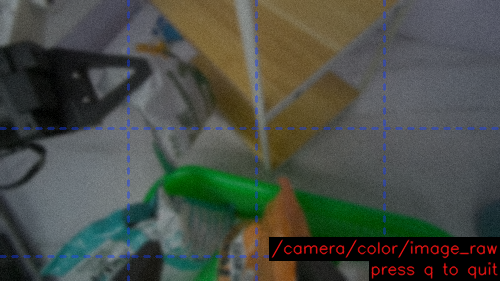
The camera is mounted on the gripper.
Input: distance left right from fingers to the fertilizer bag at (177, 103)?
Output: 2.1 in to the left.
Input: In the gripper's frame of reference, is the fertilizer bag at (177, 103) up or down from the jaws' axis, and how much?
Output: 0.3 in up.
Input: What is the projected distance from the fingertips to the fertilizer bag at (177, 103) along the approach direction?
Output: 6.3 in.
